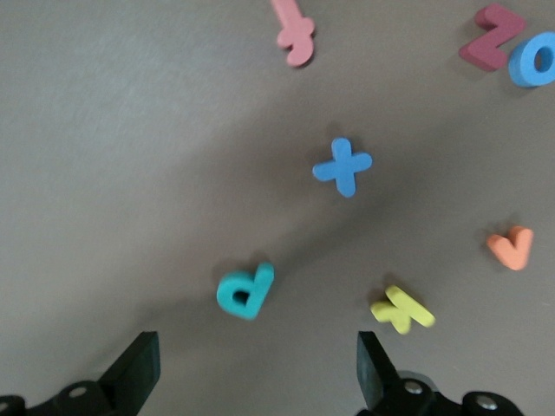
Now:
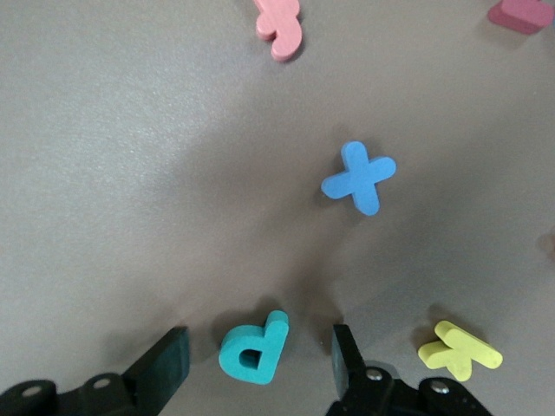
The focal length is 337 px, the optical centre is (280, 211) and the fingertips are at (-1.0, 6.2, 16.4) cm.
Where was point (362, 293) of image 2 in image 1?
[333, 256]
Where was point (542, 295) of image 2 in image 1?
[472, 274]
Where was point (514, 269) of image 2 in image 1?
[453, 253]
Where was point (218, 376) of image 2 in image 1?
[215, 308]
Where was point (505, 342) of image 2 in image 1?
[438, 307]
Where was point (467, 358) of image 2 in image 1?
[408, 316]
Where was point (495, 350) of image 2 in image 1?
[430, 313]
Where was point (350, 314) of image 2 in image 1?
[323, 272]
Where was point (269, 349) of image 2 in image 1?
[256, 292]
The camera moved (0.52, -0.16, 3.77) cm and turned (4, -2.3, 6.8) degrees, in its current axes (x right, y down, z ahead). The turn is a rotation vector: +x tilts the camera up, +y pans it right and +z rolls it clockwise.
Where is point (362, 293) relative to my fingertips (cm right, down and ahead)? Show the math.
In image 1: (333, 256)
Lens distortion: small
Without the rotation = (333, 256) rotated by (-4, 2.3, -6.8) degrees = (354, 273)
Disparity in y = 273 − 293 = -20 px
Pixels from centre = 273 − 211 = 62 px
Depth = (focal length × move down − pixels from centre × move ahead) ÷ disparity = (337 × (-0.16) − 62 × 3.77) ÷ (-20) = (-53.92 − 233.74) ÷ (-20) = -287.66 ÷ (-20) = 14.4 cm
Right of the camera = (x − centre x) × depth ÷ focal length = (362 − 280) × 14.4 ÷ 337 = 3.5 cm
Down from the camera = (y − centre y) × depth ÷ focal length = (293 − 211) × 14.4 ÷ 337 = 3.5 cm
From the fingertips = (right, down, depth) − fingertips = (3.5, 3.5, 14.4) − (-1.0, 6.2, 16.4) = (4.5, -2.7, -2.0) cm
Would the fingertips close on that exact spot? no
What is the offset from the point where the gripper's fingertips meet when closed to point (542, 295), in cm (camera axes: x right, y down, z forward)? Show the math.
In image 1: (472, 274)
Lens distortion: small
Without the rotation = (472, 274) rotated by (-4, 2.3, -6.8) degrees = (501, 275)
Disparity in x = 501 − 542 = -41 px
Pixels from centre = 501 − 280 = 221 px
Depth = (focal length × move right − pixels from centre × move ahead) ÷ disparity = (337 × 0.52 − 221 × 3.77) ÷ (-41) = (175.24 − 833.17) ÷ (-41) = -657.93 ÷ (-41) = 16.0 cm
Right of the camera ≈ 12.6 cm
Down from the camera ≈ 4.0 cm
From the fingertips = (right, down, depth) − fingertips = (12.6, 4.0, 16.0) − (-1.0, 6.2, 16.4) = (13.6, -2.2, -0.4) cm
Would the fingertips close on that exact spot? no
